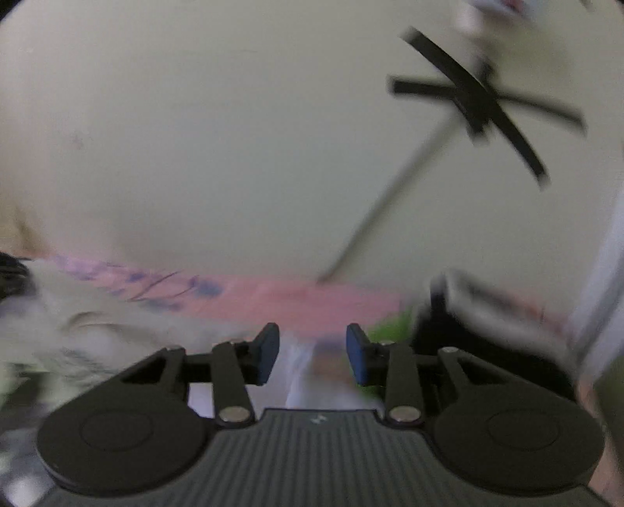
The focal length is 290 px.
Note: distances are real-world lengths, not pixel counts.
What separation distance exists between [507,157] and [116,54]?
459mm

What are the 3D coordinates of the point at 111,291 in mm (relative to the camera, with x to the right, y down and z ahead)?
(-299, 46, 344)

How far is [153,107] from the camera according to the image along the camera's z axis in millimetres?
258

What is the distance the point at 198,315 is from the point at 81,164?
285mm

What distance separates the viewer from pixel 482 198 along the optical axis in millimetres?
267

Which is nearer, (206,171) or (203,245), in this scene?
(206,171)

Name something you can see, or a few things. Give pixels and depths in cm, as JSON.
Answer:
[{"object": "pink sheet", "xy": [312, 300], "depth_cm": 33.1}, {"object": "garment", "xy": [97, 332], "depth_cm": 26.9}, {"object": "rod", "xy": [479, 101], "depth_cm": 21.8}]

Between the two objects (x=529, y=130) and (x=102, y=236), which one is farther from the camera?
(x=102, y=236)

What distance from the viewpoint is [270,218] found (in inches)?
12.31

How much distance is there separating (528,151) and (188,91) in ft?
1.185

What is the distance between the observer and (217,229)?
329mm

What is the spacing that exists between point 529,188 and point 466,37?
0.562ft

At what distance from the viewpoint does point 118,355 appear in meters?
0.243

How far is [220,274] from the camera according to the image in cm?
36.0

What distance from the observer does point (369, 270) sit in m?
0.326

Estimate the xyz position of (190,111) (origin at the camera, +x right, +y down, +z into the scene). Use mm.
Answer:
(-136, -157, 260)

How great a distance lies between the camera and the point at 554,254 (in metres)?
0.281

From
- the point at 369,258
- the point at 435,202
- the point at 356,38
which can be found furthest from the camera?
the point at 369,258
